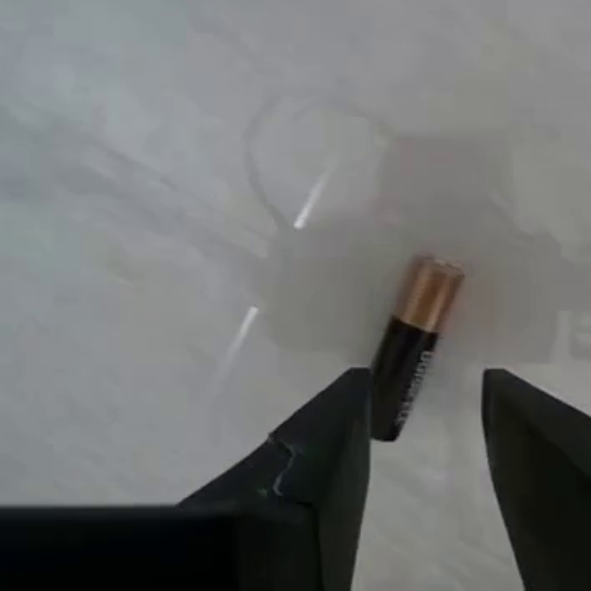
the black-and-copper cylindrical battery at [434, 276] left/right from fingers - Right by 0.4 cm.
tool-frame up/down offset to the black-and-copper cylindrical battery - Up by 1.1 cm.
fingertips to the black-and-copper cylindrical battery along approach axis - 3.5 cm.
